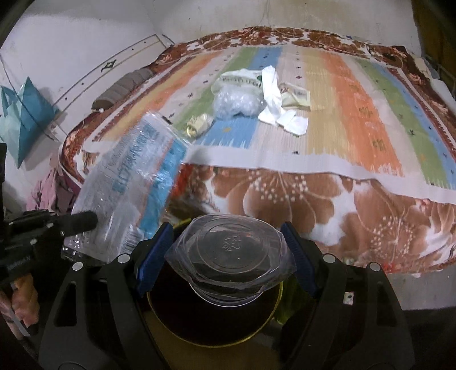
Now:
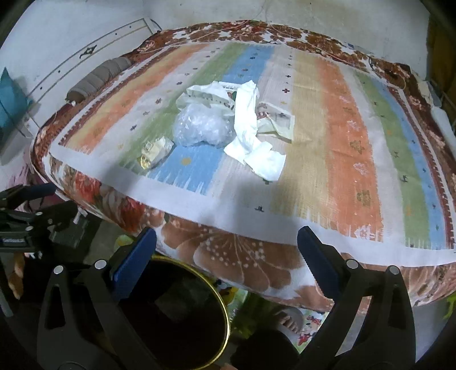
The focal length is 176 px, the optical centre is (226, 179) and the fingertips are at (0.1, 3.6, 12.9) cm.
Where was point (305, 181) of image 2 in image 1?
[327, 134]
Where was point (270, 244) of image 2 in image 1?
[311, 175]
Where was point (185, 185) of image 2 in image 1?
[229, 144]
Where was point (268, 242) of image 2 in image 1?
[308, 174]
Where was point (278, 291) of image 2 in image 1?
[324, 228]
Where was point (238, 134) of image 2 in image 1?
[268, 102]
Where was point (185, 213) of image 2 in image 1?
[233, 163]
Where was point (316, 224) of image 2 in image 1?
[345, 161]
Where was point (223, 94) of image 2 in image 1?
[251, 75]
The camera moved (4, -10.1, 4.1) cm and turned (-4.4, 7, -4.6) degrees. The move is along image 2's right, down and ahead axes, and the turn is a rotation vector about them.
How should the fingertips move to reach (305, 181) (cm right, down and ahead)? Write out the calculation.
In image 1: (327, 134)
Lens distortion: too large to triangulate
Estimated depth ≈ 26.9 cm
Right of the camera ≈ 13.0 cm
Down from the camera ≈ 0.3 cm
From the fingertips = (right, down, depth) − fingertips = (13.0, 0.3, 26.9) − (0.1, 3.6, 12.9) = (12.9, -3.3, 14.0) cm
Is that point where the fingertips would close? no
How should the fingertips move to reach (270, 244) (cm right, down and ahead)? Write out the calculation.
In image 1: (311, 175)
Lens distortion: small
Without the rotation = (311, 175) rotated by (4.4, -7, 4.6) degrees = (287, 168)
Disparity in y = 168 − 244 = -76 px
Pixels from centre = 168 − 179 = -11 px
Depth = (focal length × move down − pixels from centre × move ahead) ÷ disparity = (176 × (-10.1) − (-11) × 4.1) ÷ (-76) = (-1777.6 − (-45.1)) ÷ (-76) = -1732.5 ÷ (-76) = 22.8 cm
Right of the camera ≈ 6.2 cm
Down from the camera ≈ 9.0 cm
From the fingertips = (right, down, depth) − fingertips = (6.2, 9.0, 22.8) − (0.1, 3.6, 12.9) = (6.1, 5.4, 9.9) cm
Is that point where the fingertips would close? no
